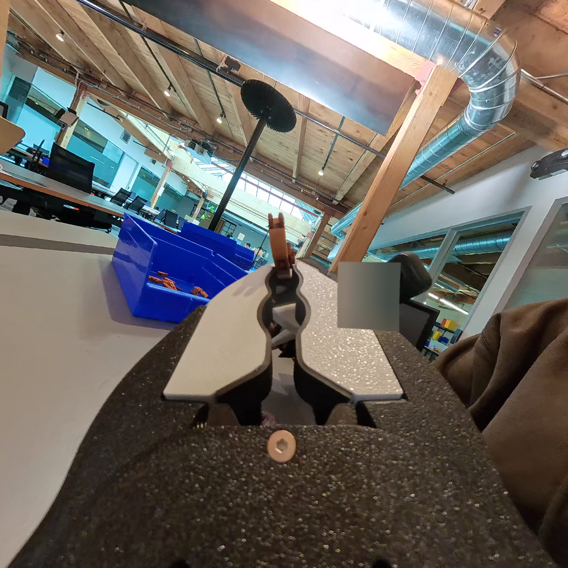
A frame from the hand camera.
What's the camera depth reading for the point at [435, 133]? (in m) Digits only.
Answer: 2.94
What's the camera depth reading for the point at [566, 233]? (in m) Digits only.
Answer: 1.82
What's the camera depth reading for the point at [519, 14]? (in m) Digits only.
Answer: 1.73
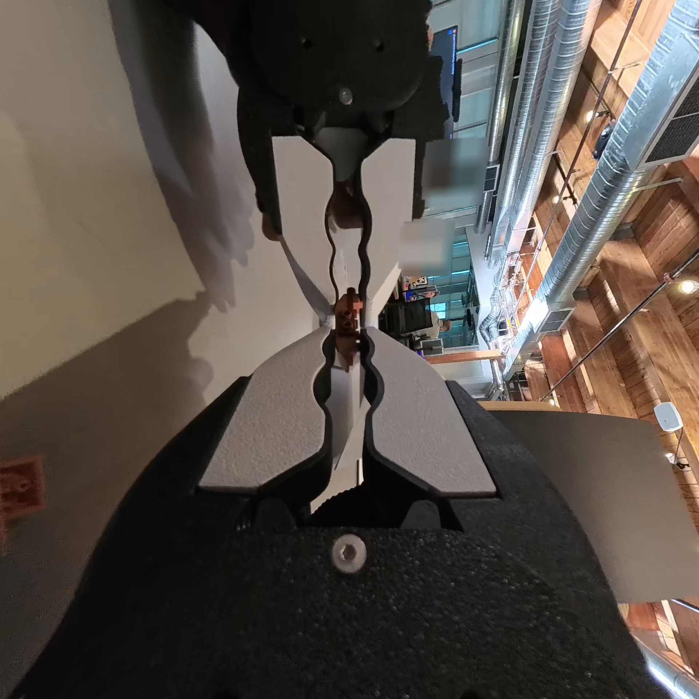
What's the camera depth reading for the point at [617, 197]? (in m) Digits only.
Answer: 2.53
What's the camera depth reading for the point at [613, 269]? (in m) Digits only.
Answer: 3.39
What's the camera depth reading for the point at [347, 119]? (in m) Digits only.
Answer: 0.14
